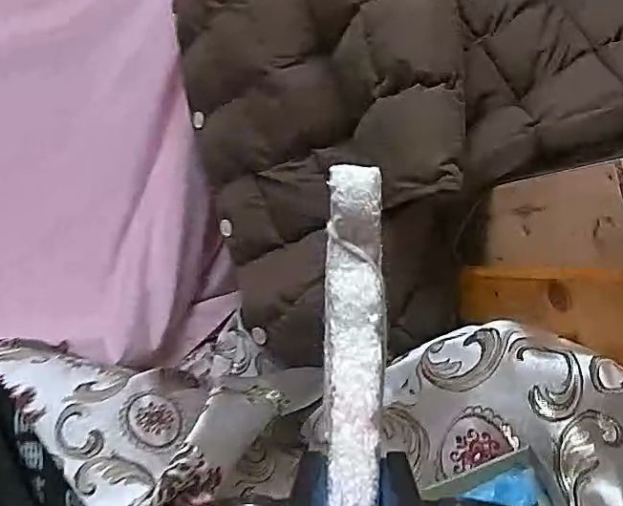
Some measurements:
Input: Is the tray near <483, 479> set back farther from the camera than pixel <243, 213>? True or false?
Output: False
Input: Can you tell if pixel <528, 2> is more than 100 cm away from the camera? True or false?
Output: False
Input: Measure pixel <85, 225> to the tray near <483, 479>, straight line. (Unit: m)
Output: Around 0.824 m, point to point.
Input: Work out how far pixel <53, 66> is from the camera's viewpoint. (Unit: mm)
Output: 1105 mm from the camera.
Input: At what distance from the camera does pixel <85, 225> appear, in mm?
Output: I'd say 1089 mm.
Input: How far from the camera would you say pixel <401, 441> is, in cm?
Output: Its depth is about 53.8 cm.
